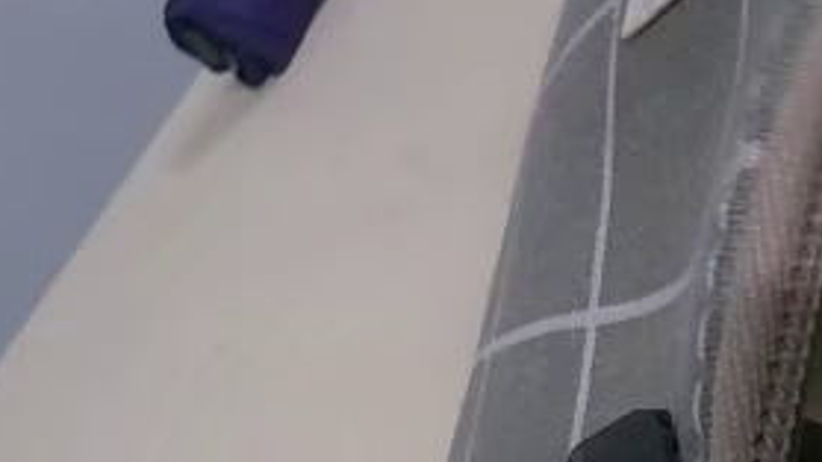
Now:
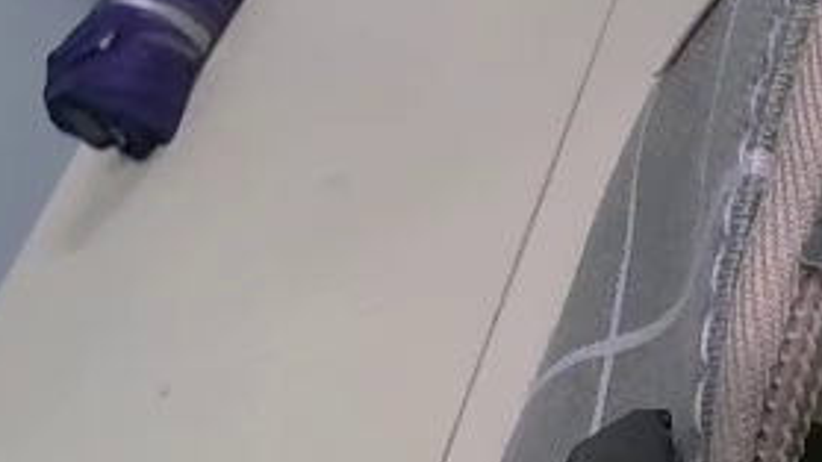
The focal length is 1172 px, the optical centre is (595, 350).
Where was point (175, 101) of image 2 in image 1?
[292, 33]
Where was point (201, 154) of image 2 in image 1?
[308, 96]
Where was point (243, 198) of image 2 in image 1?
[337, 148]
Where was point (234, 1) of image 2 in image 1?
out of view
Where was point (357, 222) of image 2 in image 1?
[438, 195]
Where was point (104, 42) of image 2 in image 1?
out of view
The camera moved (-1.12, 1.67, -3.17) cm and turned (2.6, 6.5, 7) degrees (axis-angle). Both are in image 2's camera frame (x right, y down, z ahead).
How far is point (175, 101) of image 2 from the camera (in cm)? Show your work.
Same point in image 1: (292, 33)
Lens distortion: small
With the camera's turn undone = (292, 33) rotated by (-2.6, -6.5, -7) degrees = (115, 127)
Parallax in x = 115 − 175 = -60 px
Pixels from centre = 115 − 595 = -480 px
Depth = (focal length × move right − pixels from centre × move ahead) ÷ parallax = (1172 × (-1.12) − (-480) × (-3.17)) ÷ (-60) = (-1312.64 − 1521.6) ÷ (-60) = -2834.24 ÷ (-60) = 47.2 cm
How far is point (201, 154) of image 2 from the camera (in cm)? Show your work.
Same point in image 1: (308, 96)
Lens distortion: small
With the camera's turn undone = (308, 96) rotated by (-2.6, -6.5, -7) degrees = (139, 189)
Parallax in x = 139 − 201 = -62 px
Pixels from centre = 139 − 595 = -456 px
Depth = (focal length × move right − pixels from centre × move ahead) ÷ parallax = (1172 × (-1.12) − (-456) × (-3.17)) ÷ (-62) = (-1312.64 − 1445.52) ÷ (-62) = -2758.16 ÷ (-62) = 44.5 cm
